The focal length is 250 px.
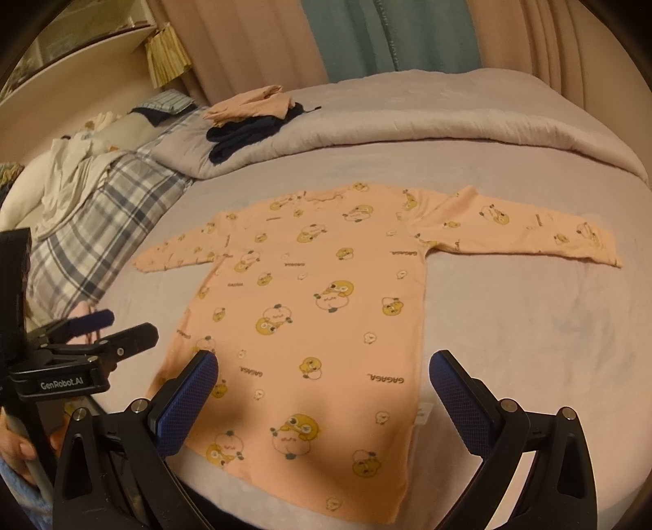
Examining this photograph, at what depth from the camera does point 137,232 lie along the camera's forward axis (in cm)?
62.5

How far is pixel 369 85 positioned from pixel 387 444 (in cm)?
115.2

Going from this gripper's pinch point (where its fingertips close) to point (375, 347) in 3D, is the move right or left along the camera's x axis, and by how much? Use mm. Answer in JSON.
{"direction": "right", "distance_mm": 49}

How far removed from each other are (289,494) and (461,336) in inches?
8.80

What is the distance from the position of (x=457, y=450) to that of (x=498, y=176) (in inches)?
17.40

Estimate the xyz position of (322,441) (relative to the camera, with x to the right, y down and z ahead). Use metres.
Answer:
(-0.002, 0.145, 0.194)

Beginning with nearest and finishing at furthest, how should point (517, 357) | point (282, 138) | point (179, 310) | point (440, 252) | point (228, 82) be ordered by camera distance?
point (517, 357)
point (440, 252)
point (179, 310)
point (282, 138)
point (228, 82)

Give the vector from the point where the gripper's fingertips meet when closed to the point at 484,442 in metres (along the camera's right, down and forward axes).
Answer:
(0.051, 0.017, -0.072)

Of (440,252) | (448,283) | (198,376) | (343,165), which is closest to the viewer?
(198,376)

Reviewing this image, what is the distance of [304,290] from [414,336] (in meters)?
0.15

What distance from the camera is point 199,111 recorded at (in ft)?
3.14

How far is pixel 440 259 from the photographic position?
11.35 inches

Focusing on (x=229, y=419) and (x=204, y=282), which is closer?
(x=229, y=419)

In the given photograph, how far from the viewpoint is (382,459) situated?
0.555ft

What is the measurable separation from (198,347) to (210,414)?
103 mm

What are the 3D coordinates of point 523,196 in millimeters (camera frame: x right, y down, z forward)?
(332, -141, 309)

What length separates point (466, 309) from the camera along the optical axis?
23.6 cm

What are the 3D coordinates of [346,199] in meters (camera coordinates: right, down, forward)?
(0.037, -0.140, 0.418)

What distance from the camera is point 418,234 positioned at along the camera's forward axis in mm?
318

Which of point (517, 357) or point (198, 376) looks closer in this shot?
point (198, 376)

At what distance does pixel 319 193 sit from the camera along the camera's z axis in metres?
0.46

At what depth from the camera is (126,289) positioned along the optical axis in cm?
49.7

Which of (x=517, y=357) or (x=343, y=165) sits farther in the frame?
(x=343, y=165)

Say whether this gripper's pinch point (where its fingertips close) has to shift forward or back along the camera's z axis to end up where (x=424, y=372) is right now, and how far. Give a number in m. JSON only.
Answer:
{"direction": "forward", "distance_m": 0.081}

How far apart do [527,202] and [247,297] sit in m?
0.47

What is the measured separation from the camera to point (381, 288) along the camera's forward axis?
283 mm

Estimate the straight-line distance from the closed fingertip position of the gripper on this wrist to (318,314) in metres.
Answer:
0.16
